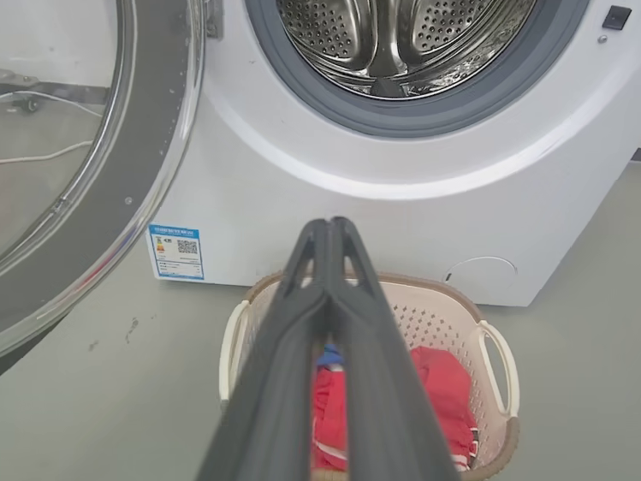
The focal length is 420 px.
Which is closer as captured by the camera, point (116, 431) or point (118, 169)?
point (118, 169)

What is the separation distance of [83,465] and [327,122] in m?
0.490

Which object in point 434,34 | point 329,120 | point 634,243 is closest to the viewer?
point 329,120

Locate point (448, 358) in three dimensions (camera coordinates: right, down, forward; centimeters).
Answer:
(15.6, 14.4, 52.2)

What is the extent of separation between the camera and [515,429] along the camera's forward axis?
16.44 inches

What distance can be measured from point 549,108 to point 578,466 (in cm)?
47.1

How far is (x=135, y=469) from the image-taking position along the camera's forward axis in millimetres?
520

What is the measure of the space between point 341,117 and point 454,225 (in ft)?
0.718

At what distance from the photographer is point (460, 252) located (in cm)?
60.8

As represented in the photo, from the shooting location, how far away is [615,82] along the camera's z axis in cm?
42.3

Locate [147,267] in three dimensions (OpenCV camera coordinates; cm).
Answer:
(-29.1, 4.4, 73.6)

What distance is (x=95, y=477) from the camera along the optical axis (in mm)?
512

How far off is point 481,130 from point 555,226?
0.191 meters

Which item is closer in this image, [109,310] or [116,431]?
[116,431]

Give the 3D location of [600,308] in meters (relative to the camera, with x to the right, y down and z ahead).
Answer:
(0.517, 0.128, 0.754)

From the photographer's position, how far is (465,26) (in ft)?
2.348

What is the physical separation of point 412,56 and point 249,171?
1.558ft

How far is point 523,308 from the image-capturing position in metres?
0.738

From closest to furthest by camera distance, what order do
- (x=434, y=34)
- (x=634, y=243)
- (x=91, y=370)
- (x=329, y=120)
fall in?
1. (x=329, y=120)
2. (x=91, y=370)
3. (x=434, y=34)
4. (x=634, y=243)

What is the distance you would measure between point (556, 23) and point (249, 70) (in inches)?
12.94

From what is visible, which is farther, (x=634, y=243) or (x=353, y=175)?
(x=634, y=243)

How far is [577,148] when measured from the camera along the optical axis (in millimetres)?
476

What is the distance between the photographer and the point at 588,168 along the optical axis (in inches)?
19.49
